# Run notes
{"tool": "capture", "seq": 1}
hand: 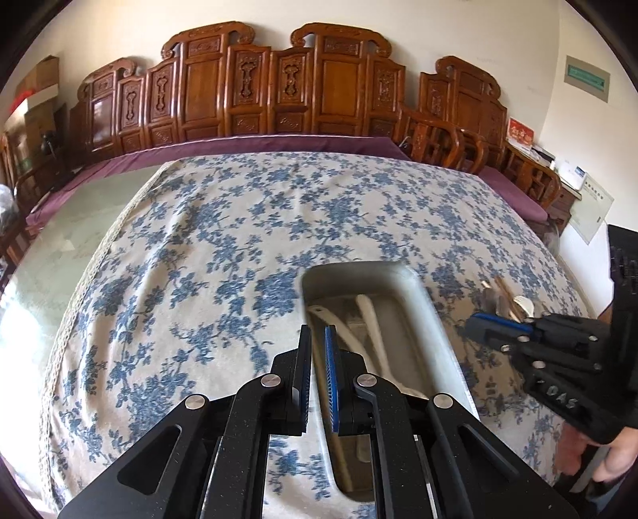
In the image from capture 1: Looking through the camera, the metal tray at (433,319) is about 208 mm away.
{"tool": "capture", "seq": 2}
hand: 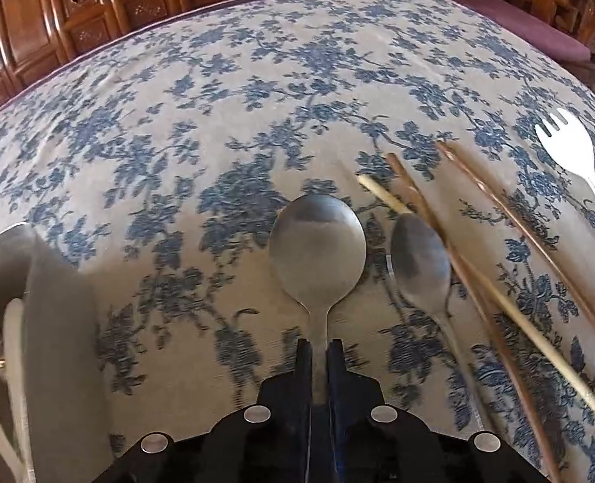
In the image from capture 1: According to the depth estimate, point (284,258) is 317 mm from the camera.
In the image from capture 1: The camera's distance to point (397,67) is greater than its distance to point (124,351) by 714 mm.
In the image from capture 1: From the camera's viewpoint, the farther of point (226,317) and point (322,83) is point (322,83).
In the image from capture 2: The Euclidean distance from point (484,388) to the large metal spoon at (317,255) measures 95 mm.
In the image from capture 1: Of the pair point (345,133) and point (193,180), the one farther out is point (345,133).
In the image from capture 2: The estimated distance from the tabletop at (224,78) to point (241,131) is 95 mm.
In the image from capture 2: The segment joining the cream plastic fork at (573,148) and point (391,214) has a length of 102 mm.
